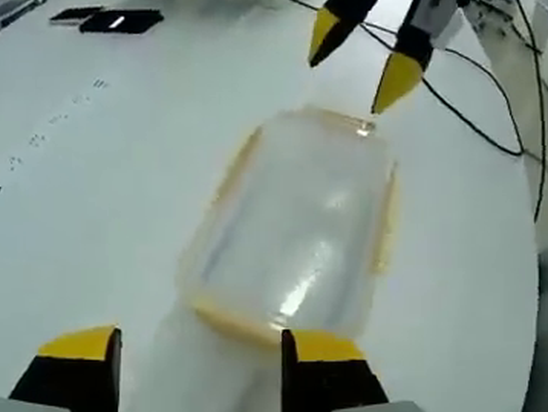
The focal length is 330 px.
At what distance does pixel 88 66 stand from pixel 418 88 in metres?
0.50

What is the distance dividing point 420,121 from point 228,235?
0.937ft

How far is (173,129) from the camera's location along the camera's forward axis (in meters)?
0.33

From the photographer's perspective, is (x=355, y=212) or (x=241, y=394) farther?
(x=355, y=212)

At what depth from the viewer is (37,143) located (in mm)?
303

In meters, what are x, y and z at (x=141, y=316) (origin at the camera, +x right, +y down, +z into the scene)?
(-0.094, 0.083, 0.215)

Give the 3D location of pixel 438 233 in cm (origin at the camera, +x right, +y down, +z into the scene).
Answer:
(16.0, 2.8, 28.3)

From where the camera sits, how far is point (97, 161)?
29.4cm

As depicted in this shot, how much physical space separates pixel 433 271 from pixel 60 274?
1.049 ft

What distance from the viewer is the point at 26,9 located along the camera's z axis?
1778mm

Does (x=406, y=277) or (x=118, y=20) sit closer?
(x=406, y=277)

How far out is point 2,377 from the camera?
16.0 centimetres

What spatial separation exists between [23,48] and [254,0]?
0.49m

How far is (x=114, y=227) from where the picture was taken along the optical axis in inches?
10.01

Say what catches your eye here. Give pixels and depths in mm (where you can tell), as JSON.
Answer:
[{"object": "clear container", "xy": [296, 224]}, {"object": "white table", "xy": [23, 201], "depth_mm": 256}]

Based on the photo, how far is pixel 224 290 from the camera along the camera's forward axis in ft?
0.77

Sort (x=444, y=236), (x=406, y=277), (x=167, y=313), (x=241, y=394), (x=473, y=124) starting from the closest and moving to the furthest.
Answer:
1. (x=241, y=394)
2. (x=167, y=313)
3. (x=406, y=277)
4. (x=444, y=236)
5. (x=473, y=124)

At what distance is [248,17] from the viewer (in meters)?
0.52
